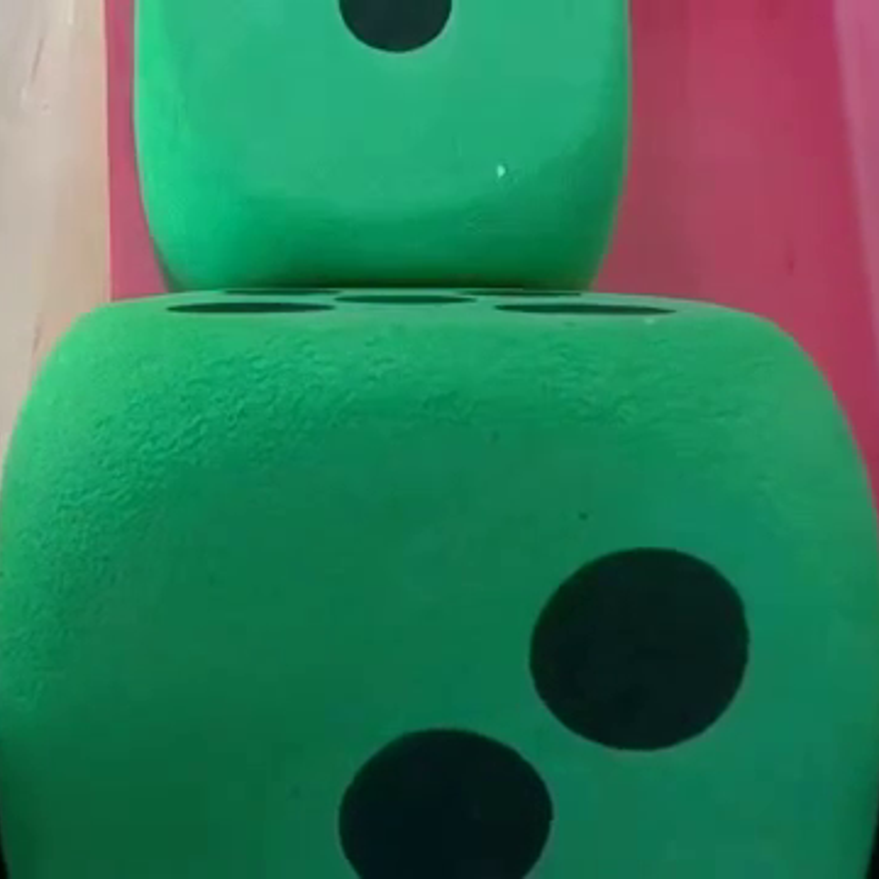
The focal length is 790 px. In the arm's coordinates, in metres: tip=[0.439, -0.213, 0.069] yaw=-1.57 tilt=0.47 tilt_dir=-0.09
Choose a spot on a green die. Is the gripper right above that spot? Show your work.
Green die: at (440, 596)
Going straight down, the gripper lands at: (404, 584)
Offset right in the image ≈ -0.004 m
Offset up in the image ≈ 0.002 m
Image right, in the arm's axes = (cos(yaw), sin(yaw)) = (cos(-1.57), sin(-1.57)) = (0.001, -1.000)
Image up, in the arm's axes = (-sin(yaw), cos(yaw)) = (1.000, 0.001)
Move = offset right · image right + offset up · image up = -0.004 · (0.001, -1.000) + 0.002 · (1.000, 0.001) = (0.002, 0.004) m
Goal = tip + move = (0.439, -0.213) + (0.002, 0.004) = (0.441, -0.209) m
Distance to move = √(0.002² + 0.004²) = 0.004 m
Lined up (within 0.02 m)? 0.004 < 0.02, so yes
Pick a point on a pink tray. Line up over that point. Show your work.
Pink tray: at (865, 198)
Going straight down, the gripper lands at: (404, 584)
Offset right in the image ≈ 0.127 m
Offset up in the image ≈ 0.090 m
Image right, in the arm's axes = (cos(yaw), sin(yaw)) = (cos(-1.57), sin(-1.57)) = (0.001, -1.000)
Image up, in the arm's axes = (-sin(yaw), cos(yaw)) = (1.000, 0.001)
Move = offset right · image right + offset up · image up = 0.127 · (0.001, -1.000) + 0.090 · (1.000, 0.001) = (0.090, -0.127) m
Goal = tip + move = (0.439, -0.213) + (0.090, -0.127) = (0.529, -0.340) m
Distance to move = √(0.090² + (-0.127)²) = 0.156 m
Lined up already (within 0.02 m)? 0.156 ≥ 0.02, so no
